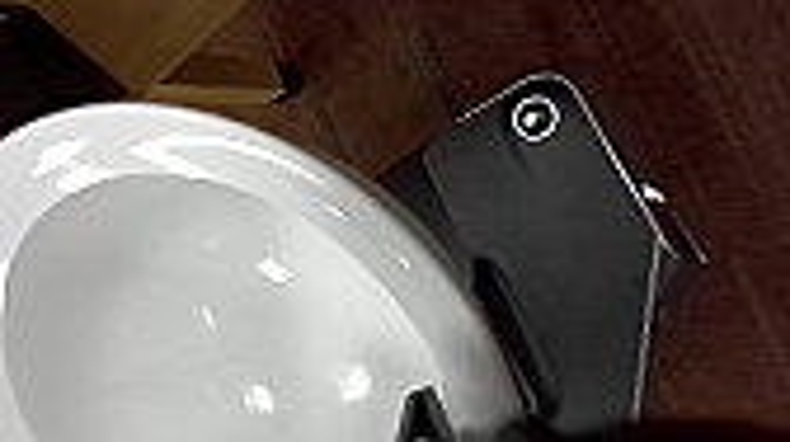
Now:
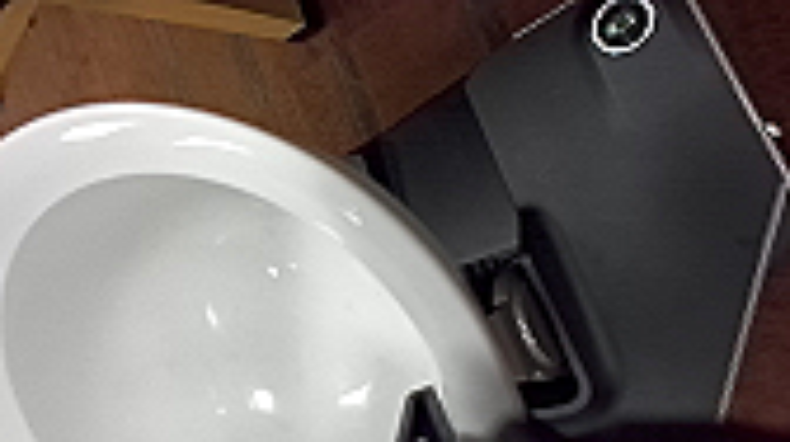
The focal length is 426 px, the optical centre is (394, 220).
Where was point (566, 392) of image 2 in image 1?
hidden
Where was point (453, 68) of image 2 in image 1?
[417, 125]
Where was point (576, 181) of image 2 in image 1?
[512, 237]
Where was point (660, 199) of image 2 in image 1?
[575, 251]
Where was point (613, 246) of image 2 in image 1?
[544, 288]
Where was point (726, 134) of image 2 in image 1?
[615, 202]
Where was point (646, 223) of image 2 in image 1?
[567, 269]
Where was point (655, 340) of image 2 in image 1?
[581, 361]
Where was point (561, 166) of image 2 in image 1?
[501, 226]
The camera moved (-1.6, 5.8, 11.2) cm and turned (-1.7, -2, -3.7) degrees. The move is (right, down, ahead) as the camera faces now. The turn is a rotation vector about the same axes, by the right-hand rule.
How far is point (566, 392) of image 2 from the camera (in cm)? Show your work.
Same point in image 1: hidden, so can't triangulate
Depth ≈ 45.3 cm
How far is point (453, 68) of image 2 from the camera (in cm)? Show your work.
Same point in image 1: (417, 125)
Lens distortion: small
Corrected for the turn = (417, 125) rotated by (1.7, 2, 3.7) degrees = (439, 114)
Shift in y = 114 - 68 = 46 px
Pixels from centre = 114 - 220 = -106 px
Depth = (focal length × move down - pixels from centre × move ahead) / shift = (426 × 5.8 - (-106) × 11.2) / 46 = (2470.8 - (-1187.2)) / 46 = 3658 / 46 = 79.5 cm
